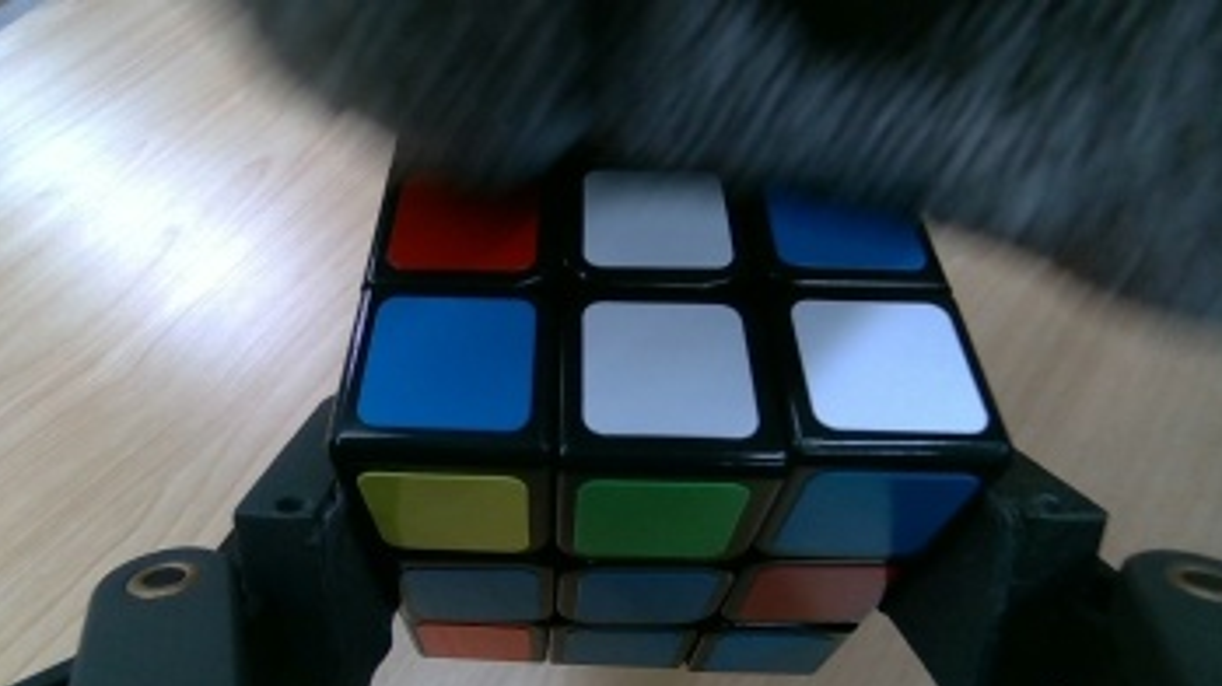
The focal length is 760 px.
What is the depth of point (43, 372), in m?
0.242
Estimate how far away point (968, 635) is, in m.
0.075
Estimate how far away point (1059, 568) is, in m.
0.067
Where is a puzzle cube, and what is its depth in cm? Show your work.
Location: (667, 376)
Opposite edges: (339, 400), (1007, 434)
Apparent size = √((1007 − 339)² + (434 − 400)²) = 669 px
Real size ≈ 6.2 cm
Depth = focal length × real size / apparent size = 760 × 6.2 / 669 = 7.0 cm
